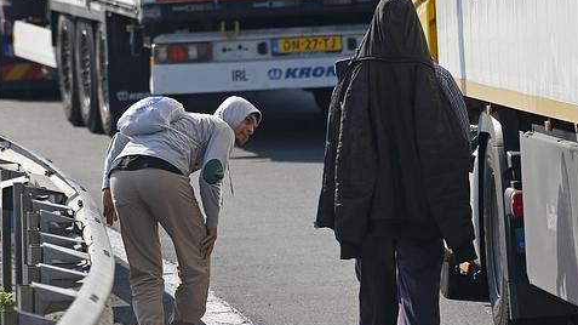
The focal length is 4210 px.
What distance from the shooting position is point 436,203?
16639 mm

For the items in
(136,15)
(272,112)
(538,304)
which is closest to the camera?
(538,304)

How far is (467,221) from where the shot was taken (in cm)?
1670

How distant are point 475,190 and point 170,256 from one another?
5229 millimetres

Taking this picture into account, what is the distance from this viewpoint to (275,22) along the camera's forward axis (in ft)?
137

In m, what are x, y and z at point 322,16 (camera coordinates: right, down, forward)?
(0.34, -1.44, 41.59)

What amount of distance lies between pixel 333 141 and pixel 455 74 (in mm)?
5617

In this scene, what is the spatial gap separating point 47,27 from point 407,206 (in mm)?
33242

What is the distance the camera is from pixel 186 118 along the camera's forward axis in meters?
19.4

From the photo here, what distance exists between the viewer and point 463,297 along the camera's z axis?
23.1 meters

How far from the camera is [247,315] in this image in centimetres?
2224

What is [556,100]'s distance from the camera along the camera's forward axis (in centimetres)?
1803

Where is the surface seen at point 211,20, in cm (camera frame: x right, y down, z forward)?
(-75, -138, 4063)

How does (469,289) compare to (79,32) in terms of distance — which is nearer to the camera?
(469,289)

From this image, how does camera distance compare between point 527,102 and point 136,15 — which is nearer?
point 527,102

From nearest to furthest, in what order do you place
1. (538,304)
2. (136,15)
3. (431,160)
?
(431,160) → (538,304) → (136,15)

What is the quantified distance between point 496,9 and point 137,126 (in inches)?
80.0

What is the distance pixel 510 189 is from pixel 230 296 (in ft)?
12.7

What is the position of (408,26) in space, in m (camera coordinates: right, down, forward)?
(0.47, -0.54, 16.62)

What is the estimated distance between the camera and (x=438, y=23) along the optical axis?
76.5 ft

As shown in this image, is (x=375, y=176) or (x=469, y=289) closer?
(x=375, y=176)

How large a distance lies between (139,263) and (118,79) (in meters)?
23.3

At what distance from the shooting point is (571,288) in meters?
18.4
